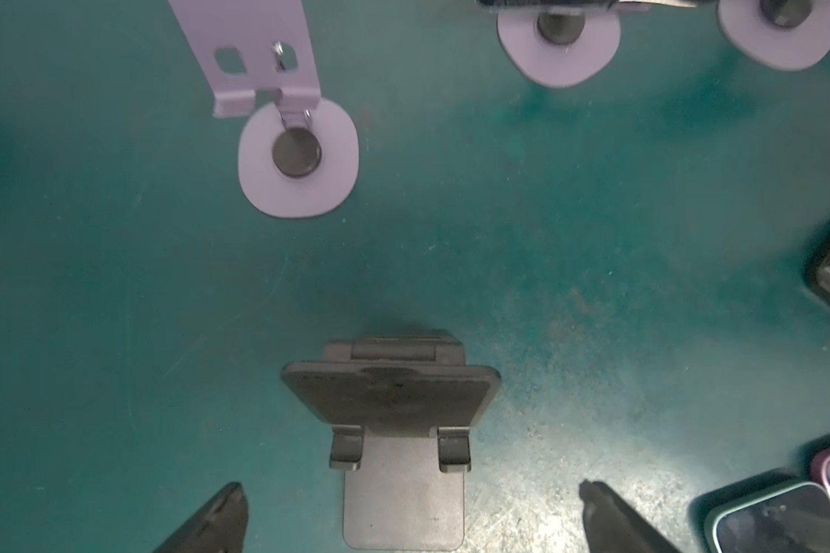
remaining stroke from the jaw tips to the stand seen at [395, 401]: 44 millimetres
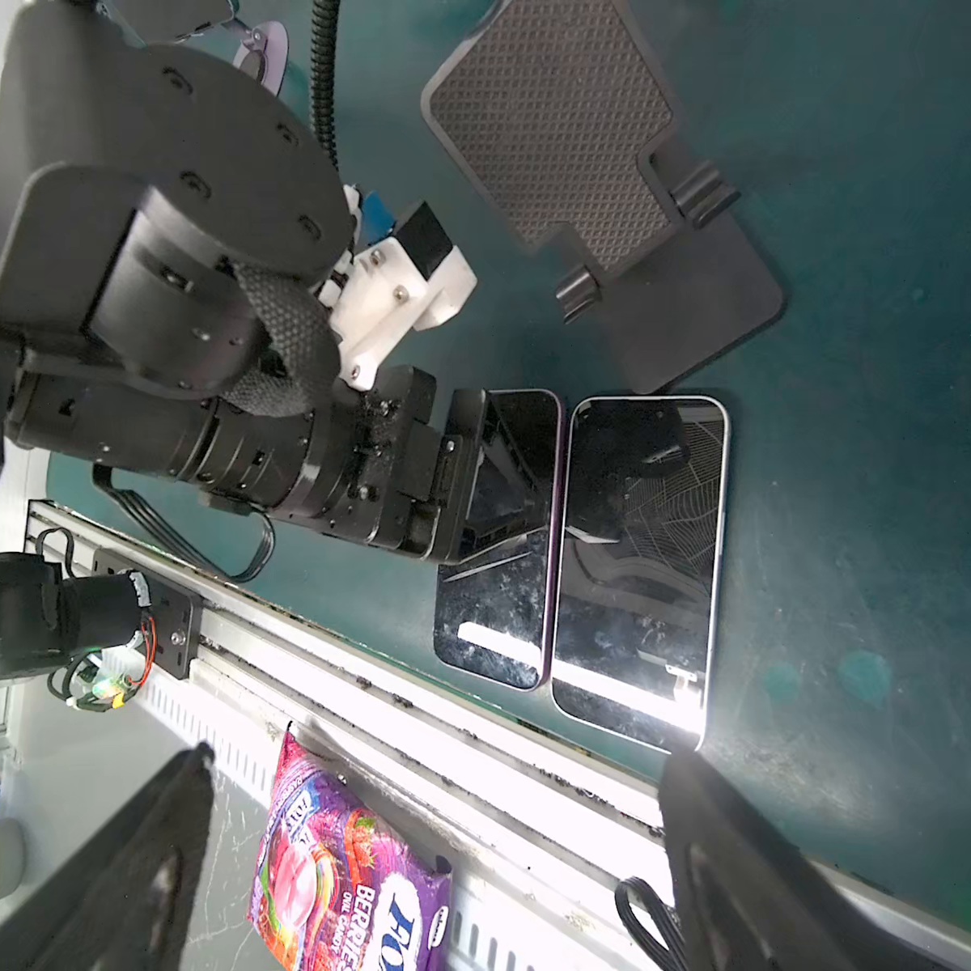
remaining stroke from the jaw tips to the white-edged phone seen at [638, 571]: 145 millimetres
